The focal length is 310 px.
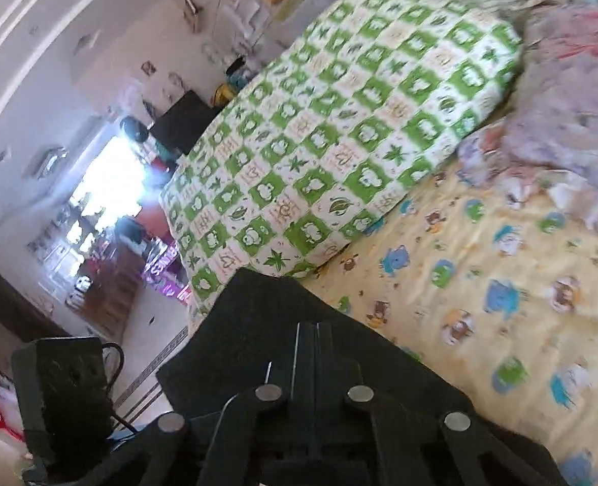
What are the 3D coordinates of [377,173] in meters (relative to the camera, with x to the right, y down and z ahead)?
(0.090, -0.080, 0.346)

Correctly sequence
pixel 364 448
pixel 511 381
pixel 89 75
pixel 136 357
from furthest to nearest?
pixel 136 357, pixel 89 75, pixel 511 381, pixel 364 448

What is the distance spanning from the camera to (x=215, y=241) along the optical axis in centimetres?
40.3

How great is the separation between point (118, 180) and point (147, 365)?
2.349 meters

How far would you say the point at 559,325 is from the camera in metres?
0.161

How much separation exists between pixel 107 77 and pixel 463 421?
3192mm

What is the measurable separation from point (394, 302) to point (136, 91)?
9.885 feet

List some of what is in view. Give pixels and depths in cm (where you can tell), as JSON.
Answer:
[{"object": "pants", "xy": [262, 316]}, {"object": "green checked pillow", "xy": [338, 143], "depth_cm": 36.2}]

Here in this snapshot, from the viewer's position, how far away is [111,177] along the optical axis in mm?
3593

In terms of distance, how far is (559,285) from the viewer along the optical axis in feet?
0.576

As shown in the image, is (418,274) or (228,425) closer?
(228,425)

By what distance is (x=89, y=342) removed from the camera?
0.623 ft

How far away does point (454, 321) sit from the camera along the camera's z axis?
0.231m

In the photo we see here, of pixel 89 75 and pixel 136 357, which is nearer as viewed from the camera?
pixel 89 75

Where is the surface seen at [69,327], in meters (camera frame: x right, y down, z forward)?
(-2.832, 1.009, 2.977)

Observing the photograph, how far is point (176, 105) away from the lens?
249.6cm

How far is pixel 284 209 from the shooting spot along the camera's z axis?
37.5 cm

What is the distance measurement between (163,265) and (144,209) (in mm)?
594
